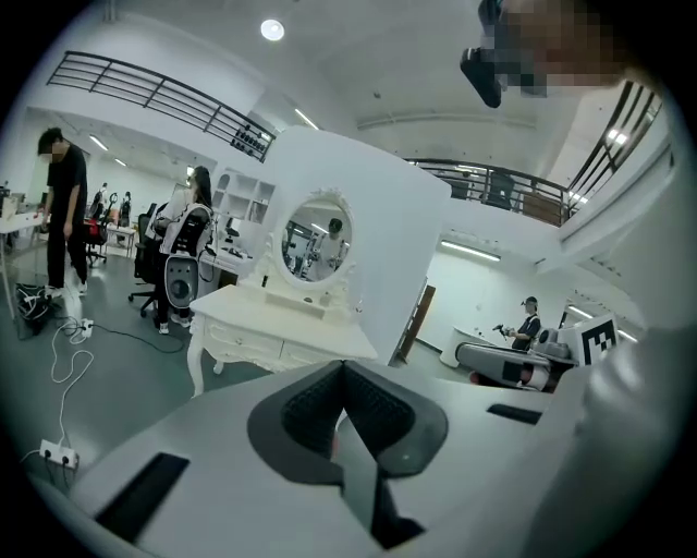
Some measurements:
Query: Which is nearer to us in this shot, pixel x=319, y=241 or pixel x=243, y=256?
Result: pixel x=319, y=241
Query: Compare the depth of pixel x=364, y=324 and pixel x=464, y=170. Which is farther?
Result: pixel x=464, y=170
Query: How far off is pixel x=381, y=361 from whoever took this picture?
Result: about 1.24 metres
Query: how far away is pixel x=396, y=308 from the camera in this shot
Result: about 1.21 metres
